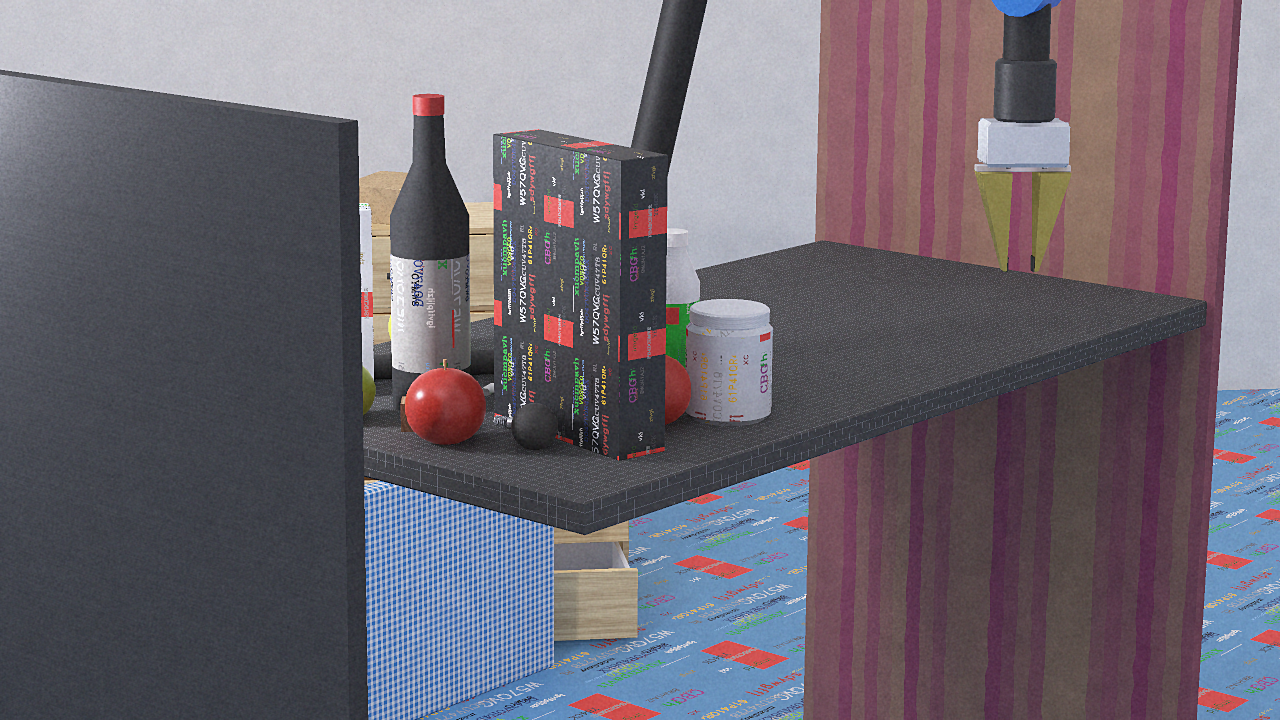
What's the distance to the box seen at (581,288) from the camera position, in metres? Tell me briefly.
Around 2.32 meters.
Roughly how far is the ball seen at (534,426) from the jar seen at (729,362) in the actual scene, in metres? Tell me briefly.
Around 0.21 meters, point to point.
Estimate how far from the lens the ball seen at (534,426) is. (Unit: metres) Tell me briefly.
About 2.32 meters from the camera.
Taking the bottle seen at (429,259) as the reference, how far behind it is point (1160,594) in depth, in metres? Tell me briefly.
About 0.68 meters further away.
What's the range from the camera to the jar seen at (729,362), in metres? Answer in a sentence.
The jar seen at (729,362) sits about 2.42 meters away.
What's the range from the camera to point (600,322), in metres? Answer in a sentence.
It's roughly 2.31 meters from the lens.
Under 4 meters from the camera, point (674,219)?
no
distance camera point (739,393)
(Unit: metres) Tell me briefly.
Estimated at 2.42 meters.
